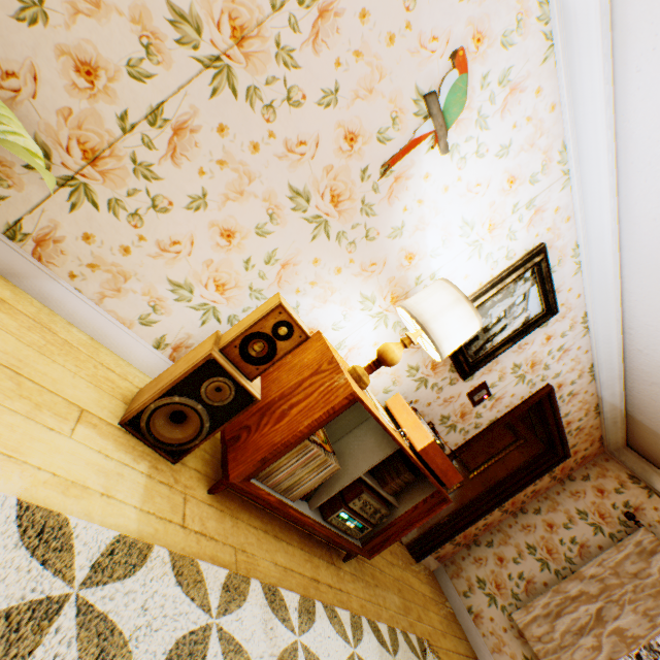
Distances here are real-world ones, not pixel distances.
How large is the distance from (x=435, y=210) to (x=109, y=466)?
7.13 ft

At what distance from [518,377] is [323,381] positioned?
232cm

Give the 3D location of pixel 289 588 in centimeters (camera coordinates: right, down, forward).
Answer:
(-23, 145, 186)

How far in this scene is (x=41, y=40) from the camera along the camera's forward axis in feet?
4.06

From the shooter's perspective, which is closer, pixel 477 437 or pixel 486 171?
pixel 486 171

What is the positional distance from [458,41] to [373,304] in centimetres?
145

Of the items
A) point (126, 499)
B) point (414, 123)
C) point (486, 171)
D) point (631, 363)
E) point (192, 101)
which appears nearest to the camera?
point (126, 499)

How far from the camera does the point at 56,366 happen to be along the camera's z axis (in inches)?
58.0

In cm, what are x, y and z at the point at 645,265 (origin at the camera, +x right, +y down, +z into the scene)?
(237, -48, 248)

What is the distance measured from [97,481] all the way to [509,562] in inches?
205

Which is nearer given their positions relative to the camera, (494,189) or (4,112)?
(4,112)

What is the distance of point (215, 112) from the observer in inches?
58.9

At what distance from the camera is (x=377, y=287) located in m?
2.21

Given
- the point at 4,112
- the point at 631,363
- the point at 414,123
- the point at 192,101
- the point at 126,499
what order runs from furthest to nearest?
the point at 631,363 → the point at 414,123 → the point at 192,101 → the point at 126,499 → the point at 4,112

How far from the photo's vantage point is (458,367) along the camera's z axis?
2793 mm

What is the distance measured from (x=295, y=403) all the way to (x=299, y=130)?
4.61 ft

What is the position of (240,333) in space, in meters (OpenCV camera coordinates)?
(-0.43, 0.02, 1.61)

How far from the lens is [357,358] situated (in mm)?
2451

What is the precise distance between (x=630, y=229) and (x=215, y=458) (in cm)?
328

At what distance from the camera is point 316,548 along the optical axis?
2.39 meters

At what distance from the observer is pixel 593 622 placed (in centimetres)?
365

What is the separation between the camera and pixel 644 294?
2.66 metres

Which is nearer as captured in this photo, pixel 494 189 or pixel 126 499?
pixel 126 499
